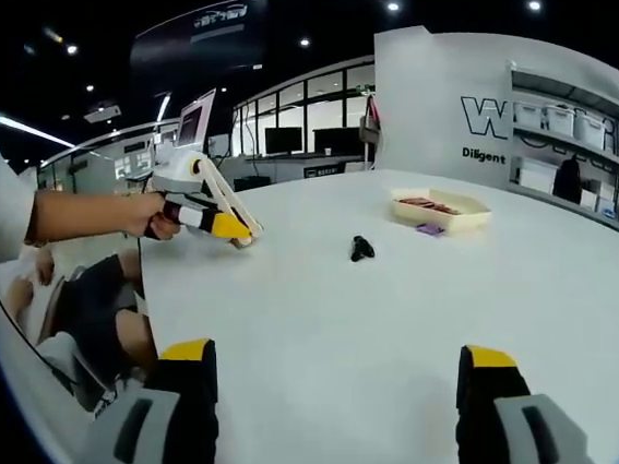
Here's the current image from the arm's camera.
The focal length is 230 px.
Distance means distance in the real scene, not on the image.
Prompt: How far is the point at 411,217 to the point at 191,254?
Response: Approx. 34.6cm

Prompt: whats closer to the camera the point at 411,217 or the point at 295,284
Response: The point at 295,284

Prompt: How much distance separates the camera from the point at 278,348?
Response: Approx. 14.6cm

Prompt: Depth estimate for the point at 405,240, please.
Response: Approx. 30.1cm

Prompt: Is the point at 191,254 nearer than 20cm to the camera or not? Write 1 for yes and 0 for no.
Response: 0

Prompt: Tell me the distance from the viewpoint to the point at 450,302.
Response: Approx. 17.2cm

Prompt: Estimate depth: the point at 463,260.
Response: Approx. 23.8cm

Prompt: Give the 3D distance separating the point at 278,348 and the point at 405,240.
Response: Approx. 23.1cm

